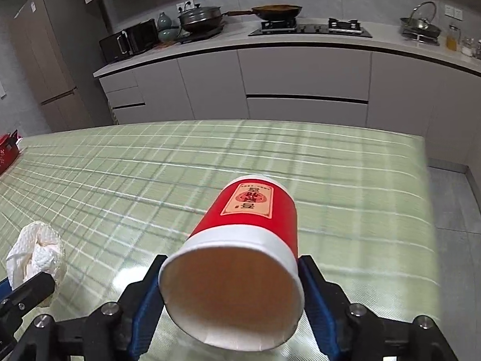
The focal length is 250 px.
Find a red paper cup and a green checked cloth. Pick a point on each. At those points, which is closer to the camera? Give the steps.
Red paper cup: pixel (226, 306), depth ≈ 9.6 cm
Green checked cloth: pixel (123, 193), depth ≈ 32.1 cm
Compare the depths: 9.6 < 32.1
Closer: red paper cup
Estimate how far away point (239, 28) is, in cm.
152.8
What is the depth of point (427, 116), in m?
1.078
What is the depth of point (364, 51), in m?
1.004
